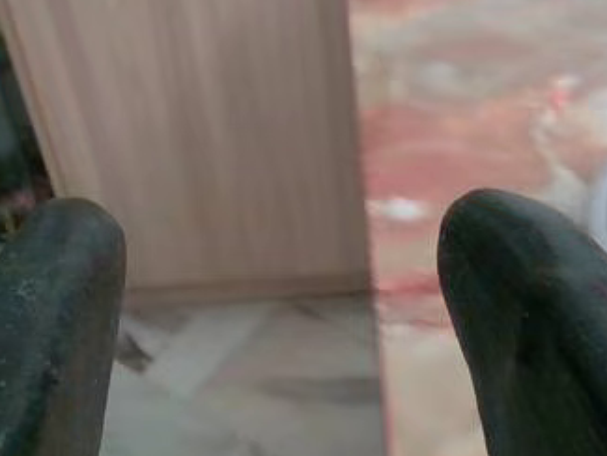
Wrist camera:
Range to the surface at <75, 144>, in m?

Approximately 1.120 meters.

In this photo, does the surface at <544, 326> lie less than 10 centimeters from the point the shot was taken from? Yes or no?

yes

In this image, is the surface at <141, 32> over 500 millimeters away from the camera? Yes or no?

yes

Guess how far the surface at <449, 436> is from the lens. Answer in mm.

198 millimeters from the camera.

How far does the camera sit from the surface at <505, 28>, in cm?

About 43.5 centimeters.

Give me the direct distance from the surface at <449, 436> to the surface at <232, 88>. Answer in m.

Looks like 0.919 meters.

